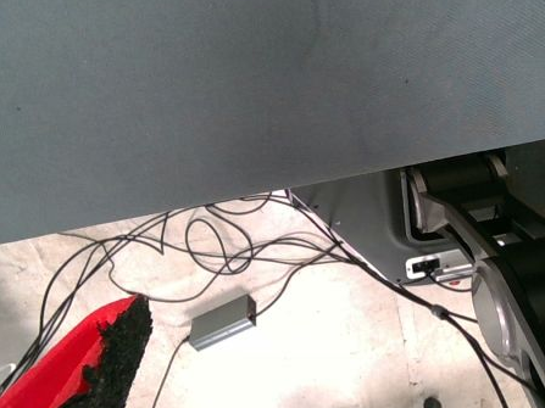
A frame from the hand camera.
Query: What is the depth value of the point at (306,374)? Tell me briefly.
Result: The point at (306,374) sits about 1643mm away.
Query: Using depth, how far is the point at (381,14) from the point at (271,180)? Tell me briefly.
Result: They're about 86mm apart.
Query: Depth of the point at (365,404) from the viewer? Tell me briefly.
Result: Looks like 1755mm.
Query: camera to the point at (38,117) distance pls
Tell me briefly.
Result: Depth: 205mm.
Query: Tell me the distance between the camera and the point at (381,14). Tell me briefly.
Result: Its depth is about 183mm.
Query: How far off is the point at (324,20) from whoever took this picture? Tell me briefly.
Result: Roughly 184mm.
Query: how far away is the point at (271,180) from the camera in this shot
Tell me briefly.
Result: I'd estimate 222mm.
